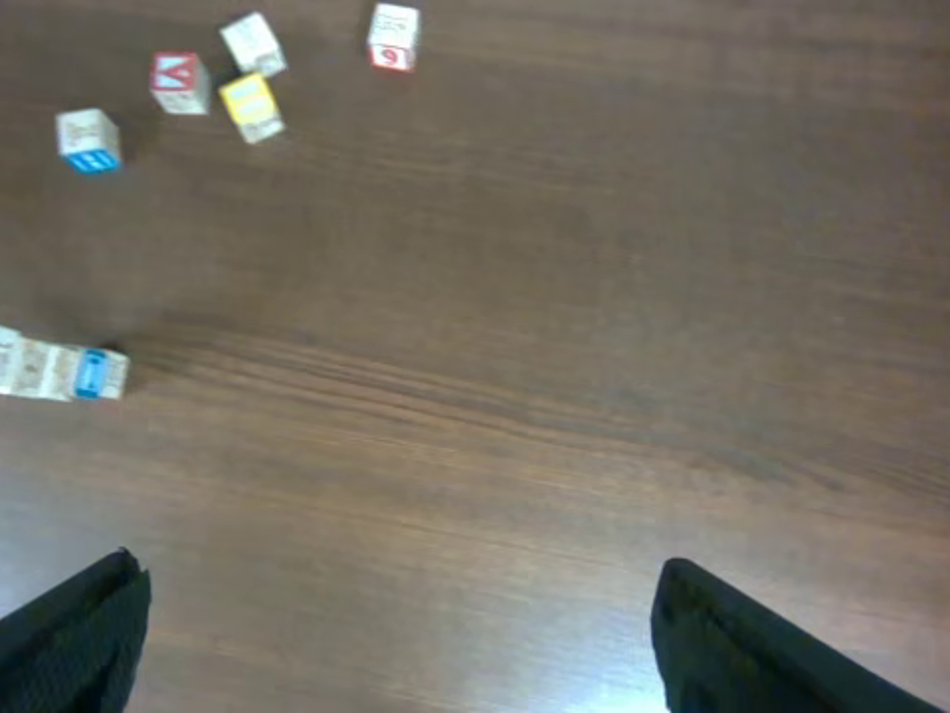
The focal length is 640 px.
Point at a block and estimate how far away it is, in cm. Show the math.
Location: (179, 76)
Edges: (181, 52), (181, 113)
Apparent size = 113 - 52 = 61 px
True size: about 4.1 cm
Depth = focal length * true size / apparent size = 640 * 4.1 / 61 = 43.0 cm
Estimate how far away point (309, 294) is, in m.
0.453
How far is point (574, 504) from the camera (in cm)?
42.4
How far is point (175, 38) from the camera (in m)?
0.488
